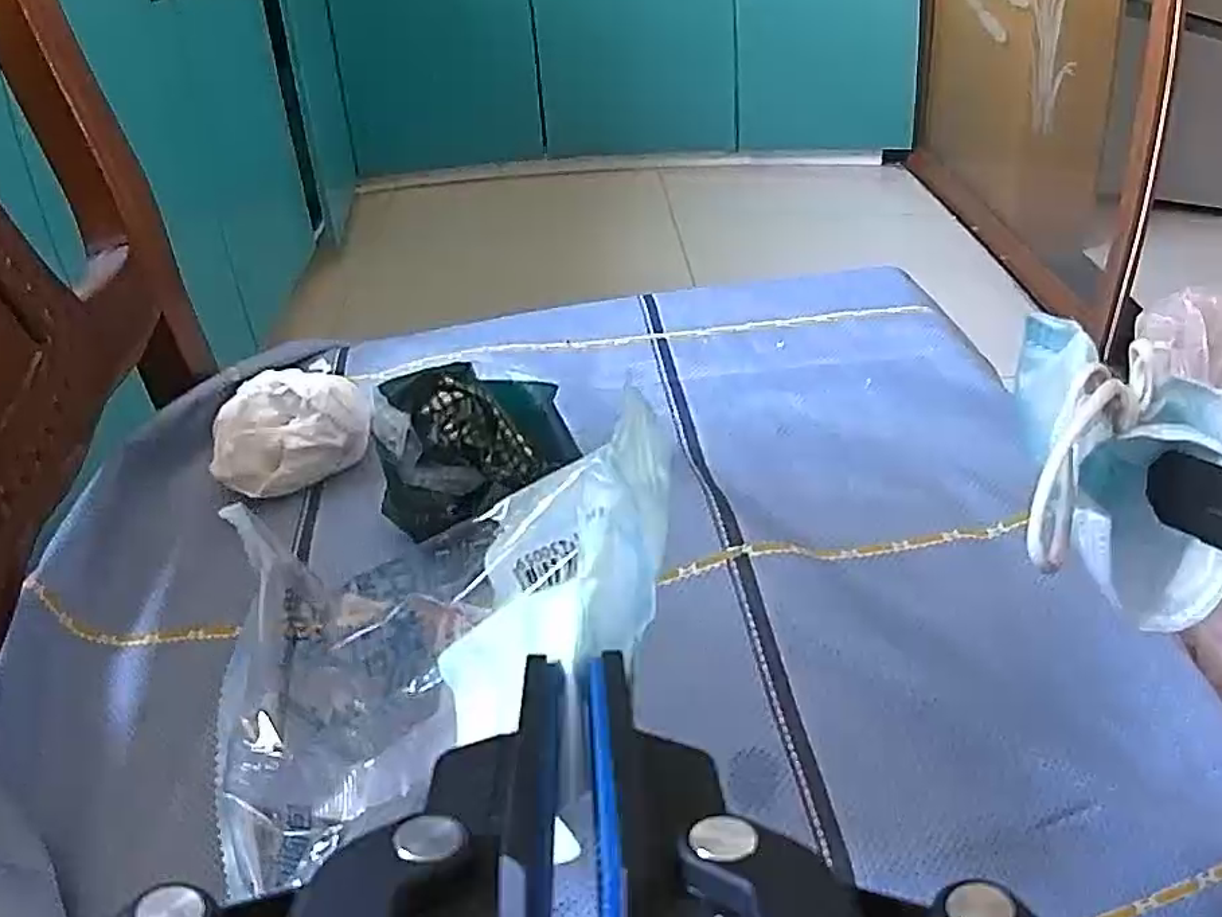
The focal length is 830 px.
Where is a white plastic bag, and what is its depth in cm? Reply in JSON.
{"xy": [291, 430], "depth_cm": 33.1}
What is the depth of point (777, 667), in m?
0.25
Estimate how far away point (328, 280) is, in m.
1.46
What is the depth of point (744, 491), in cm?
31.7
